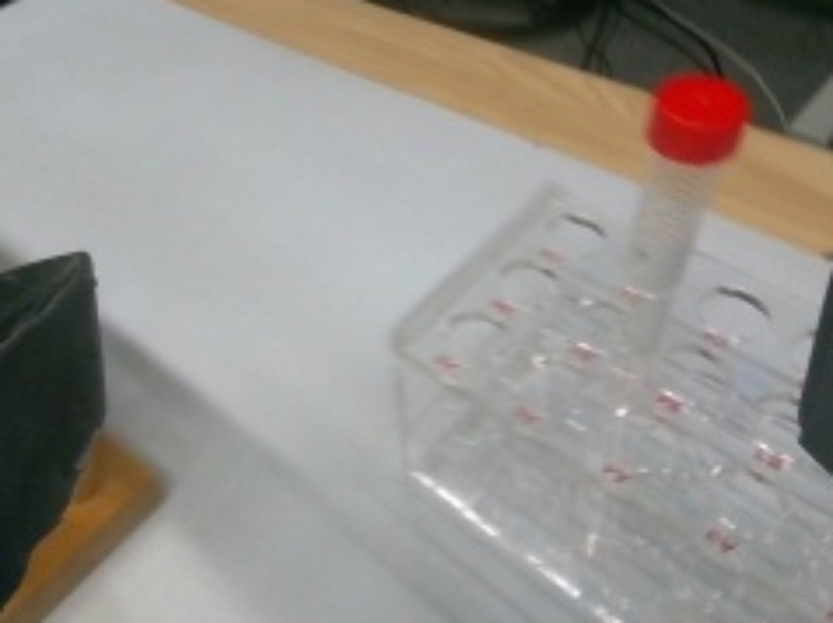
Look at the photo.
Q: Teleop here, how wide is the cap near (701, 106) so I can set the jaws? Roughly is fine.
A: That'd be about 2 cm.
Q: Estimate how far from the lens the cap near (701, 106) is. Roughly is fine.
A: About 17 cm from the camera.
